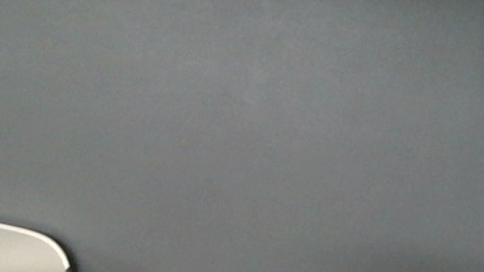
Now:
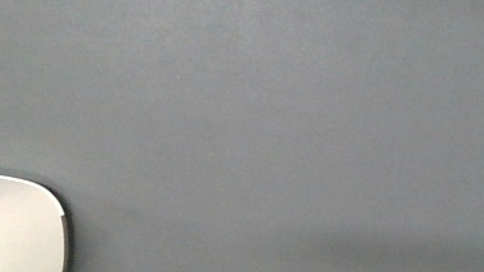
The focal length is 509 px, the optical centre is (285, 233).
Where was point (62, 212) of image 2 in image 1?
[67, 264]
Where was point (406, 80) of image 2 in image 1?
[410, 152]
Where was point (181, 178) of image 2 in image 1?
[182, 238]
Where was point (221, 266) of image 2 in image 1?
out of view
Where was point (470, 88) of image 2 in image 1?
[476, 162]
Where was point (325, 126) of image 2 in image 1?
[326, 194]
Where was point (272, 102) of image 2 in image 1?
[275, 168]
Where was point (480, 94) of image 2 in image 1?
out of view
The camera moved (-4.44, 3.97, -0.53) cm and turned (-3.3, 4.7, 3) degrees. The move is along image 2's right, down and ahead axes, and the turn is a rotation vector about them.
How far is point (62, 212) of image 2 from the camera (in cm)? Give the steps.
Match in image 1: (67, 264)
Lens distortion: small
Corrected for the turn = (67, 264) rotated by (3.3, -4.7, -3) degrees = (18, 248)
Disparity in x = 18 - 62 = -44 px
Pixels from centre = 18 - 285 = -267 px
Depth = (focal length · move right - pixels from centre · move ahead) / disparity = (509 · (-4.44) - (-267) · (-0.53)) / (-44) = (-2259.96 - 141.51) / (-44) = -2401.47 / (-44) = 54.6 cm
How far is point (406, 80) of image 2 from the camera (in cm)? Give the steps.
Match in image 1: (410, 152)
Lens distortion: small
Corrected for the turn = (410, 152) rotated by (3.3, -4.7, -3) degrees = (363, 118)
Disparity in x = 363 - 406 = -43 px
Pixels from centre = 363 - 285 = 78 px
Depth = (focal length · move right - pixels from centre · move ahead) / disparity = (509 · (-4.44) - 78 · (-0.53)) / (-43) = (-2259.96 - (-41.34)) / (-43) = -2218.62 / (-43) = 51.6 cm
